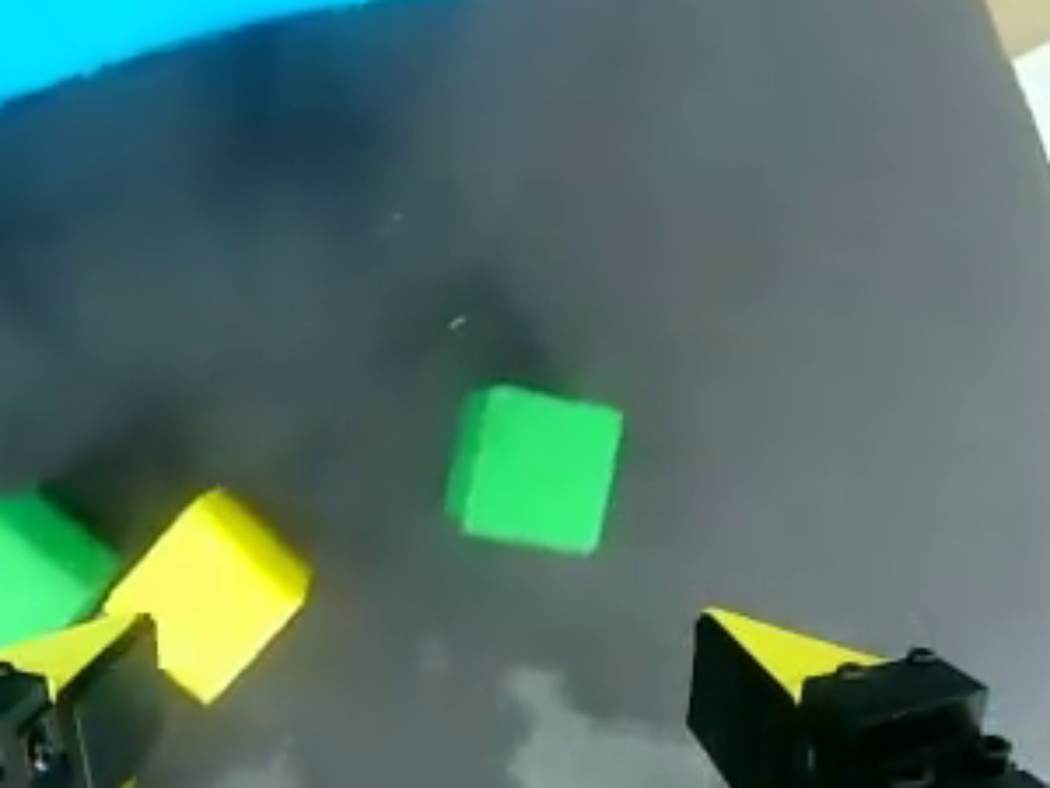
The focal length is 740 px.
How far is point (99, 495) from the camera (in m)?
0.159
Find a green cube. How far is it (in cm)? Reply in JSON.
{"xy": [537, 467], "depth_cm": 14.6}
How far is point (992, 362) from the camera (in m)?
0.195
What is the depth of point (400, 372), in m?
0.171
